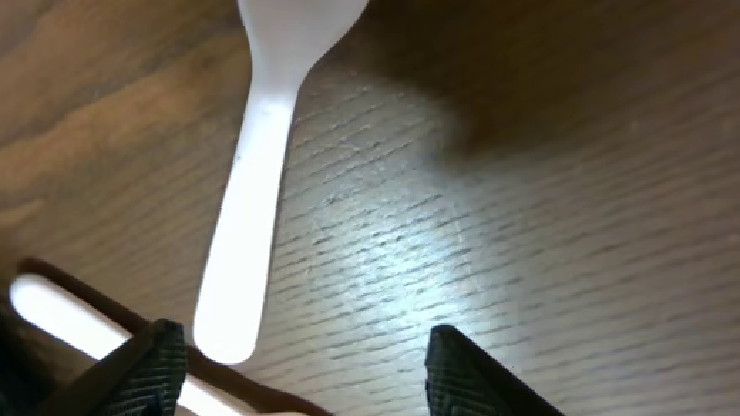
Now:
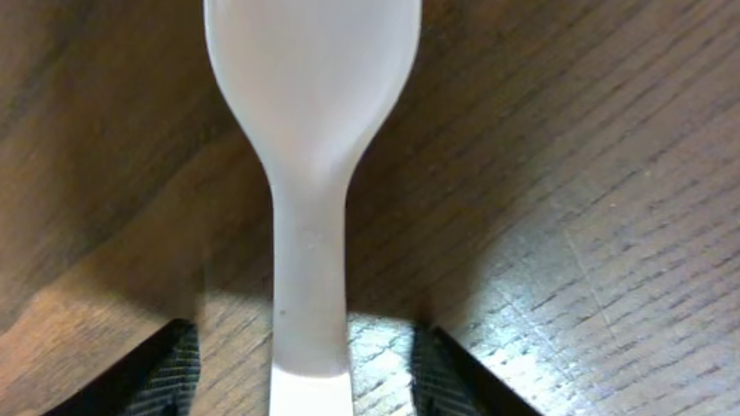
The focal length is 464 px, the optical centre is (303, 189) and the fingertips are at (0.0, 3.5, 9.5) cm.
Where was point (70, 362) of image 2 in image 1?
[82, 170]
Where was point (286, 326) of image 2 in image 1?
[241, 169]
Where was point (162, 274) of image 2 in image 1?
[164, 120]
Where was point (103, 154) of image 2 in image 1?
[146, 20]
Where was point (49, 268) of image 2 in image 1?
[84, 96]
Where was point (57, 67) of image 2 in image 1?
out of view
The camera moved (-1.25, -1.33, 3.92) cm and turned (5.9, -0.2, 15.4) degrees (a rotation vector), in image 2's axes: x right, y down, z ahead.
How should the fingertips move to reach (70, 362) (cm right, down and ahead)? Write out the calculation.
Same point in image 1: (82, 170)
Lens distortion: small
Without the rotation = (82, 170) rotated by (-5.9, 0.2, -15.4) degrees = (92, 277)
Shift in y = 277 - 362 = -85 px
Pixels from centre = 277 - 189 = 88 px
Depth = (focal length * move down - pixels from centre * move ahead) / shift = (464 * (-1.33) - 88 * 3.92) / (-85) = (-617.12 - 344.96) / (-85) = -962.08 / (-85) = 11.3 cm
Right of the camera = (x - centre x) * depth / focal length = (70 - 303) * 11.3 / 464 = -5.7 cm
Down from the camera = (y - centre y) * depth / focal length = (362 - 189) * 11.3 / 464 = 4.2 cm
Offset = (right, down, depth) - fingertips = (-5.7, 4.2, 11.3) - (0.0, 3.5, 9.5) = (-5.7, 0.7, 1.8) cm
Between the fingers? no
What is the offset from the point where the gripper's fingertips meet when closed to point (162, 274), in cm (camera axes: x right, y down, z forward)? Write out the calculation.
Same point in image 1: (164, 120)
Lens distortion: small
Without the rotation = (164, 120) rotated by (-5.9, 0.2, -15.4) degrees = (160, 206)
Shift in y = 206 - 274 = -68 px
Pixels from centre = 206 - 189 = 17 px
Depth = (focal length * move down - pixels from centre * move ahead) / shift = (464 * (-1.33) - 17 * 3.92) / (-68) = (-617.12 - 66.64) / (-68) = -683.76 / (-68) = 10.1 cm
Right of the camera = (x - centre x) * depth / focal length = (162 - 303) * 10.1 / 464 = -3.1 cm
Down from the camera = (y - centre y) * depth / focal length = (274 - 189) * 10.1 / 464 = 1.9 cm
Offset = (right, down, depth) - fingertips = (-3.1, 1.9, 10.1) - (0.0, 3.5, 9.5) = (-3.1, -1.6, 0.6) cm
Between the fingers? maybe
